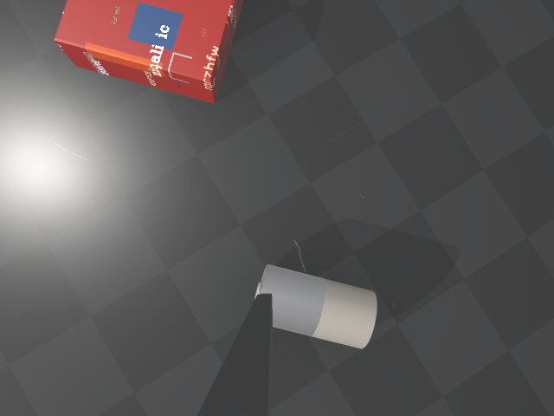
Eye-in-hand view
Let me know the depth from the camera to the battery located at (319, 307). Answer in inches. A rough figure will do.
7 in
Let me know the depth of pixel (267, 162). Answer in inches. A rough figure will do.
9 in
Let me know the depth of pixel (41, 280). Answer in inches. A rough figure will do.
8 in
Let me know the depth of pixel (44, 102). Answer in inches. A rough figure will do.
8 in
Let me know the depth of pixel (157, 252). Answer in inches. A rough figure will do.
8 in
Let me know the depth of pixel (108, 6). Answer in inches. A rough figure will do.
8 in
